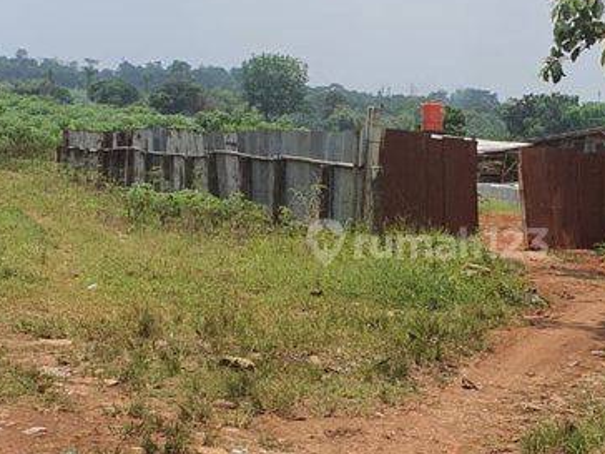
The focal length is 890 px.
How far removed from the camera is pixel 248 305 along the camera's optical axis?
7997 millimetres

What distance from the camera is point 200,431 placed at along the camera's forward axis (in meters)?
4.81

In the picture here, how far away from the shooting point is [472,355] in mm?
6748

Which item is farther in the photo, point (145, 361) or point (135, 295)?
point (135, 295)

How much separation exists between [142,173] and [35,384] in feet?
51.1

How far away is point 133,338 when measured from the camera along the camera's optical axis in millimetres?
6716

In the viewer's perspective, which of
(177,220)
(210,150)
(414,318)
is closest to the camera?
(414,318)

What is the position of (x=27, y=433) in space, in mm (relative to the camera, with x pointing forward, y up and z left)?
(4743, -1054, 1388)

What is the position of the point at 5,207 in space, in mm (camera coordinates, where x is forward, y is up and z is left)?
(15820, 330, 4951)

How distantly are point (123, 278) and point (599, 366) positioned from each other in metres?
4.91

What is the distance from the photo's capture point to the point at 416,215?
12.0 metres

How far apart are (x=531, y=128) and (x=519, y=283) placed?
61964 millimetres

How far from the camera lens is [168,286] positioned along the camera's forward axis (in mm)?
8771

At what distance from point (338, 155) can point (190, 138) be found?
6059mm

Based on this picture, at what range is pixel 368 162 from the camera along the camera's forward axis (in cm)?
1182

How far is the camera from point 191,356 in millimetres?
6282

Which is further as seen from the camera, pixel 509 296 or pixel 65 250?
pixel 65 250

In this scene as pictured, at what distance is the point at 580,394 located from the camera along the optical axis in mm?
5708

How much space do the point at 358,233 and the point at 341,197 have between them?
89 cm

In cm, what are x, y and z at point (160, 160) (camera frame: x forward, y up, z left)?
(1934, 140, 296)

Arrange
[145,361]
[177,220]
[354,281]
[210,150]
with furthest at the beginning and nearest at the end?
[210,150] > [177,220] > [354,281] > [145,361]

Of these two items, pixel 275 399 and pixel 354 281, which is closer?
pixel 275 399

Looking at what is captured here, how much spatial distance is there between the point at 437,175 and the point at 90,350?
271 inches
